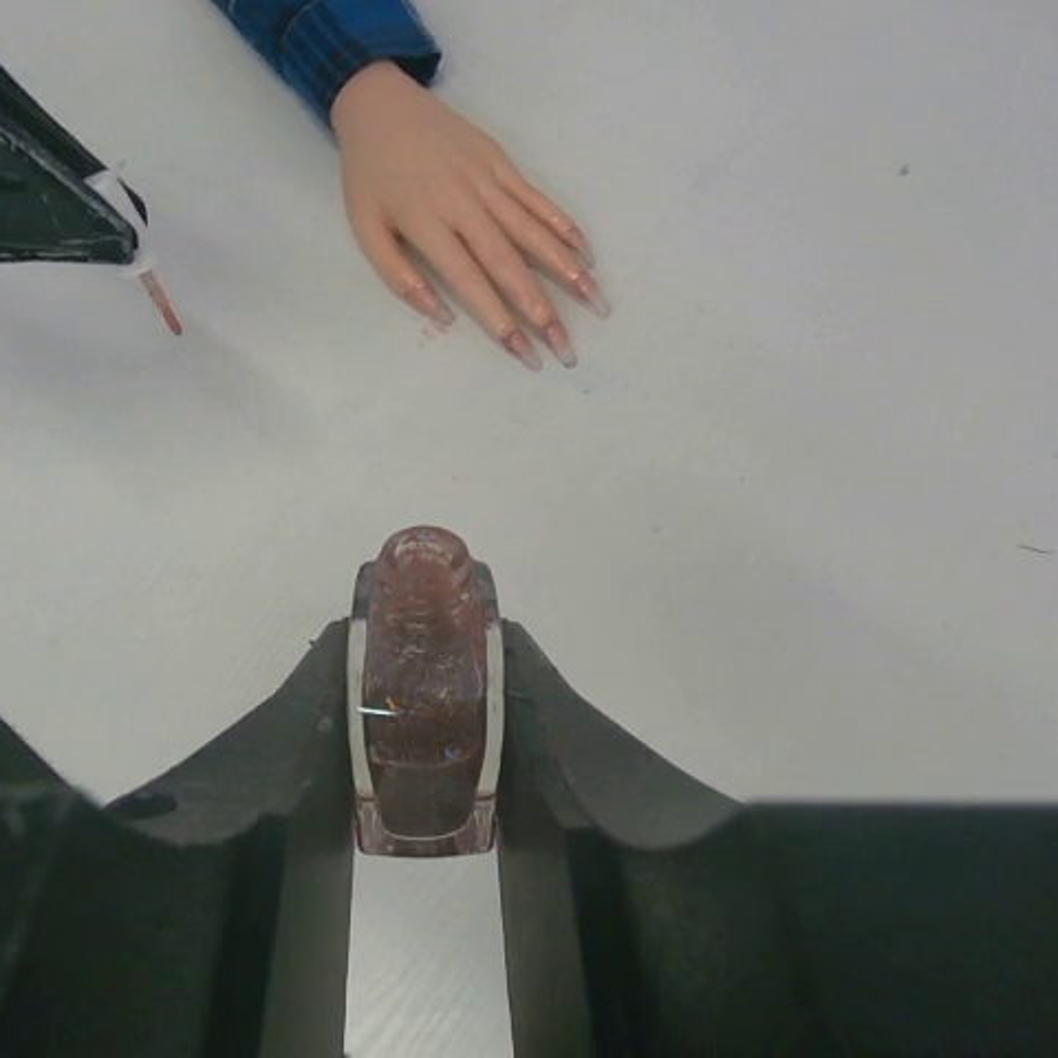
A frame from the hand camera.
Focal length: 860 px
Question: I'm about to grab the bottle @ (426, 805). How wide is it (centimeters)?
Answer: 1.7 cm

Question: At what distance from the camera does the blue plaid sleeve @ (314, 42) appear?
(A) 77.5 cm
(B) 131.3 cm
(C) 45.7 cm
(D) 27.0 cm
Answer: C

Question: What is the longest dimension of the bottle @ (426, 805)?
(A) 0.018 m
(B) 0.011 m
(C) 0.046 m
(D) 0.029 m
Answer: C

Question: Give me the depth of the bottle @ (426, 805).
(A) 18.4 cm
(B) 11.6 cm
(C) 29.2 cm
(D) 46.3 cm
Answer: B

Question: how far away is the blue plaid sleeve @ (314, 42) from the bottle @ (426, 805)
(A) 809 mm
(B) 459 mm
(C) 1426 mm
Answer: B

